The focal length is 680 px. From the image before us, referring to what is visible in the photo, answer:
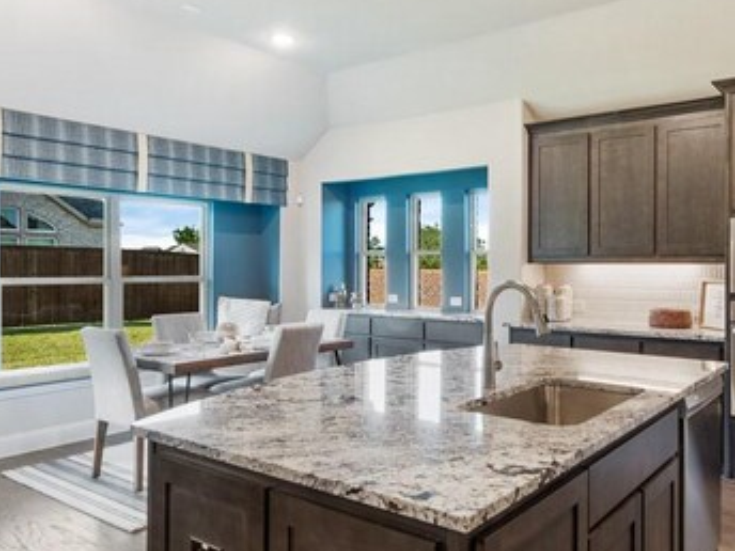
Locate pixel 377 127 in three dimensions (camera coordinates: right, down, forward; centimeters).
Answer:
(11, -142, 677)

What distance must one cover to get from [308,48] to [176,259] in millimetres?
2456

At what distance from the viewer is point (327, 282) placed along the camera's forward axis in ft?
23.8

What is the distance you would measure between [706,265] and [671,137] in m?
0.98

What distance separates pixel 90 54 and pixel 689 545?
193 inches

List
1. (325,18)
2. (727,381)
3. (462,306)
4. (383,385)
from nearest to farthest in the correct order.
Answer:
1. (383,385)
2. (727,381)
3. (325,18)
4. (462,306)

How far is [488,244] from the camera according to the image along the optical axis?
608 centimetres

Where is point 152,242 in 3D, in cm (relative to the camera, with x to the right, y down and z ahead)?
(-204, -29, 667)

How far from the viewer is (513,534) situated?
1286 millimetres

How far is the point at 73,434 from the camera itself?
548 centimetres

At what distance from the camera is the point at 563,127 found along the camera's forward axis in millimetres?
5455

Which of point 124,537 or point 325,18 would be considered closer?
point 124,537

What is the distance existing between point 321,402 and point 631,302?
395cm

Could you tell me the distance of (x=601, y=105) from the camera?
17.7 feet

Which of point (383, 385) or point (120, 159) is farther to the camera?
point (120, 159)

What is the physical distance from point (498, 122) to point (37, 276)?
4.06 m

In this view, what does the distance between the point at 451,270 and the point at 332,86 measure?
2082 mm

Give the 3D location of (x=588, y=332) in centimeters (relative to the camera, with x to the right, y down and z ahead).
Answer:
(163, 42, 488)

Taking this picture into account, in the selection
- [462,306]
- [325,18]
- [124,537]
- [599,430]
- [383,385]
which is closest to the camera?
[599,430]

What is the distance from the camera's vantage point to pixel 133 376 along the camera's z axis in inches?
163

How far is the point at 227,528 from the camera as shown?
1550mm

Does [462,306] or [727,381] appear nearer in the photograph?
[727,381]

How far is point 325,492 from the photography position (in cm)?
135
